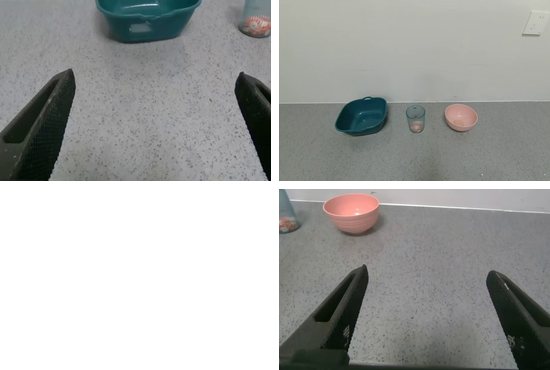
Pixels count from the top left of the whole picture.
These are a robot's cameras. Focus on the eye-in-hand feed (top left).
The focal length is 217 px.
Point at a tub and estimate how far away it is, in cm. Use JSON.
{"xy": [147, 4], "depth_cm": 55.7}
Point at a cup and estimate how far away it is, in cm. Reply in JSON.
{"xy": [267, 4], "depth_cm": 40.8}
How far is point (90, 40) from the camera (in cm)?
46.7
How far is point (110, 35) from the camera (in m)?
0.48
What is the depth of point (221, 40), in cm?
46.3
